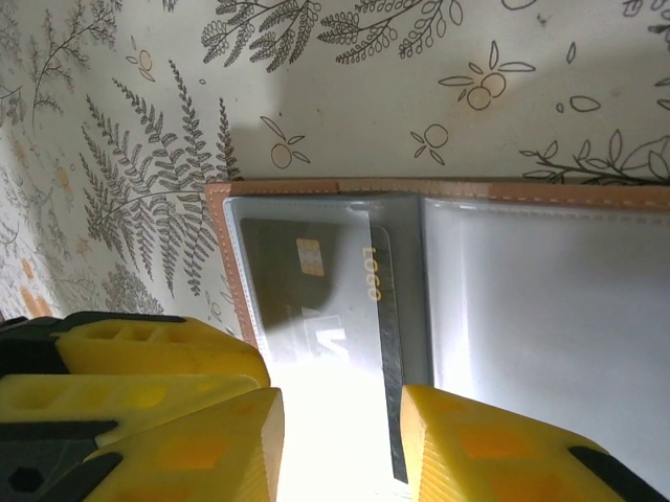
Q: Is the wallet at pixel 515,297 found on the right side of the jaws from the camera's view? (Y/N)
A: Y.
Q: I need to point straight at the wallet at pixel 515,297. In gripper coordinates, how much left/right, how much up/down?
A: Right by 1.6 in, then up by 0.8 in.
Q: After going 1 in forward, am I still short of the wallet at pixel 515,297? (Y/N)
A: N.
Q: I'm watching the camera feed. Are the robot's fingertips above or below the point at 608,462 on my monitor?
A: Above.
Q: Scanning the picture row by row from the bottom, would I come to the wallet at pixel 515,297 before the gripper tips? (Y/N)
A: N.
